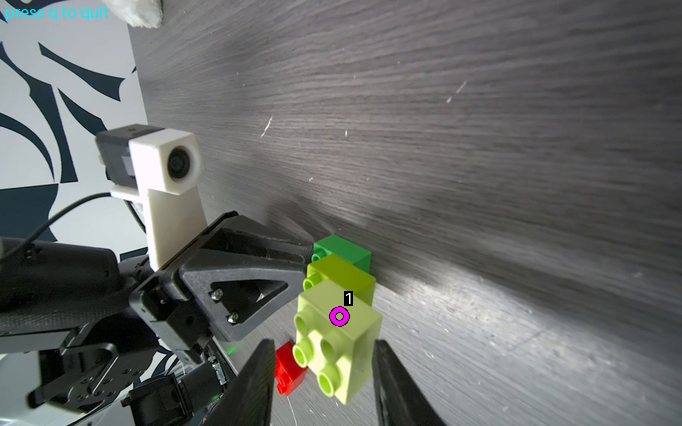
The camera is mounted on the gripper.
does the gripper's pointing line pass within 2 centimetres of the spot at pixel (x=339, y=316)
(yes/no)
yes
